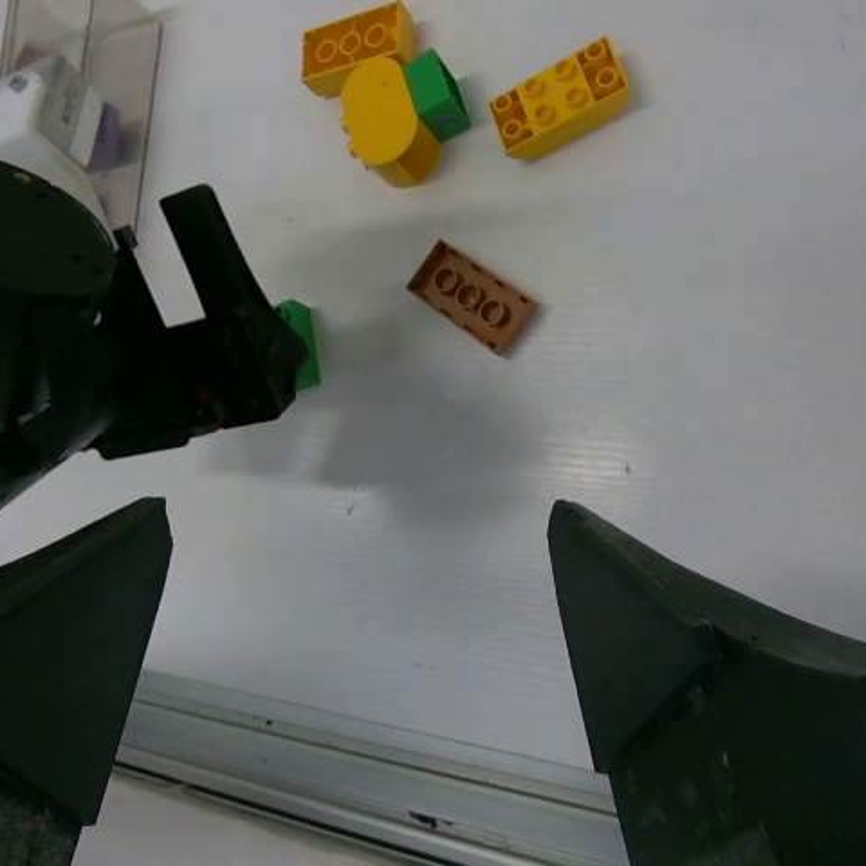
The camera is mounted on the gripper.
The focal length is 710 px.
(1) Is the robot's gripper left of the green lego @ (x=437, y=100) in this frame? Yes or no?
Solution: yes
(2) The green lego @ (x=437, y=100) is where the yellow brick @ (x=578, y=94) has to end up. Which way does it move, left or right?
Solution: left
